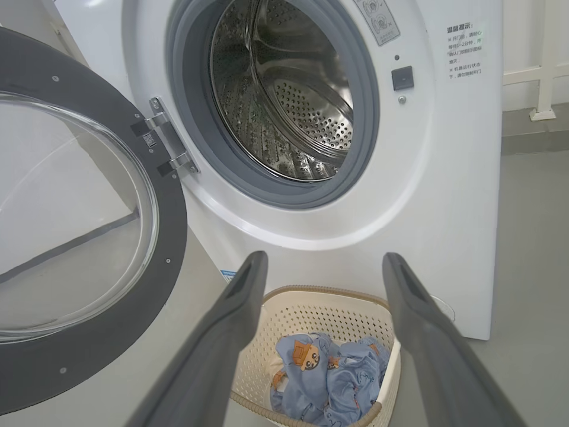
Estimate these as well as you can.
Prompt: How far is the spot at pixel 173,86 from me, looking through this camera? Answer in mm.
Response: ~503 millimetres

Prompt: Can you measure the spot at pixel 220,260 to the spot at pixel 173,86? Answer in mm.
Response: ~381 millimetres

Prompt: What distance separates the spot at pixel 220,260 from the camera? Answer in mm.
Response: ~716 millimetres

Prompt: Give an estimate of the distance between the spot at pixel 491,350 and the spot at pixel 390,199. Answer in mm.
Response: ~345 millimetres

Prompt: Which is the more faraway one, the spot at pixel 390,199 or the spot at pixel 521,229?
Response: the spot at pixel 521,229

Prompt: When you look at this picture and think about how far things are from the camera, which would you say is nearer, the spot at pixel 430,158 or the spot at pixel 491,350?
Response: the spot at pixel 430,158

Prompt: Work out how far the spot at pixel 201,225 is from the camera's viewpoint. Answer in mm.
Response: ~665 millimetres

